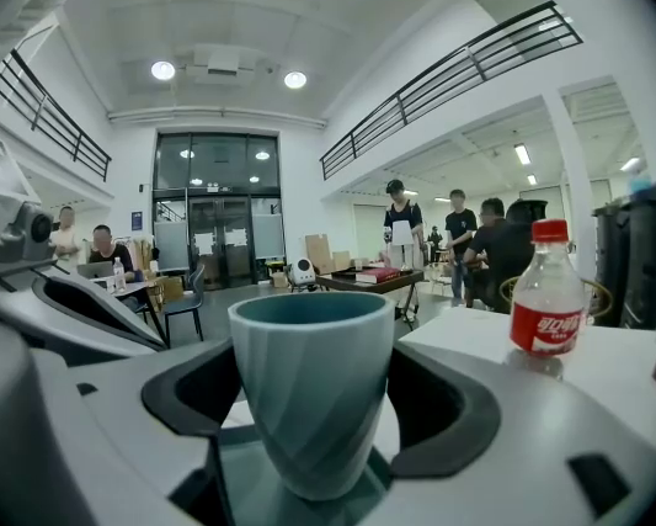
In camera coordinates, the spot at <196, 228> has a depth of 165in.
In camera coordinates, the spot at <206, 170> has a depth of 165in.
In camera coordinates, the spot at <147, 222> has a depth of 130in.
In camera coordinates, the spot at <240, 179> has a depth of 184in.
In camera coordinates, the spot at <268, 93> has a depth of 150in.
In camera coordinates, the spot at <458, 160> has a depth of 125in.
